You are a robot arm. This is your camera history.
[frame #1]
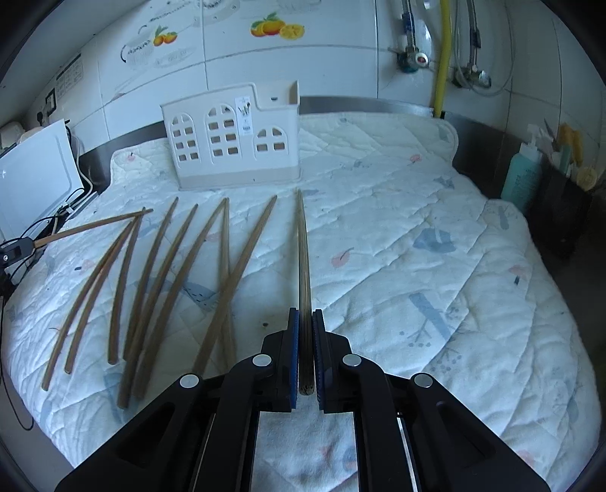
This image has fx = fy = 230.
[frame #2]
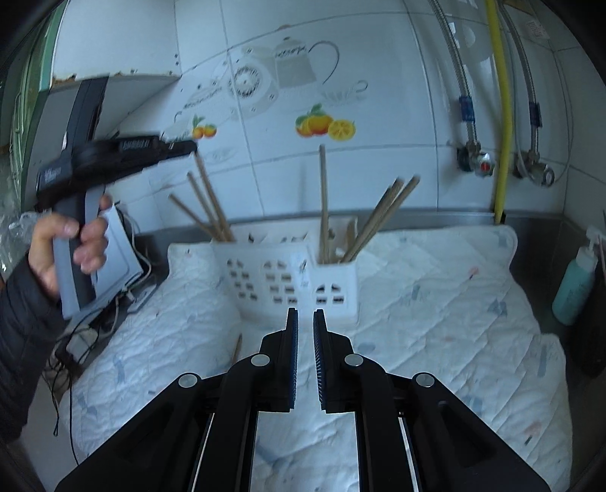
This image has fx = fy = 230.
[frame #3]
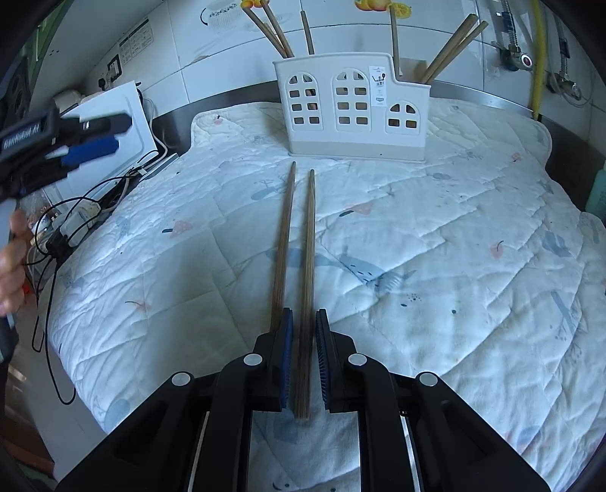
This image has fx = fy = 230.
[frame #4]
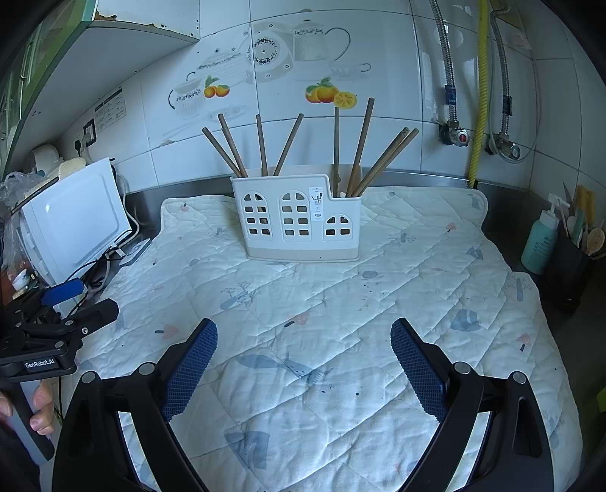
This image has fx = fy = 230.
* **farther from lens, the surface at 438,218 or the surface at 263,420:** the surface at 438,218
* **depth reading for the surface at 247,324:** 0.28 m
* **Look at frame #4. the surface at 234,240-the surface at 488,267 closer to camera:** the surface at 488,267
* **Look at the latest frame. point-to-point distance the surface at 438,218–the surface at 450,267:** 0.15 m
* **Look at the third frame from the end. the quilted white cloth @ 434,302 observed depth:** 0.32 m
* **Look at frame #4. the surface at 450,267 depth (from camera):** 0.33 m
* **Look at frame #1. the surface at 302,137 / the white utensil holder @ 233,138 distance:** 0.16 m
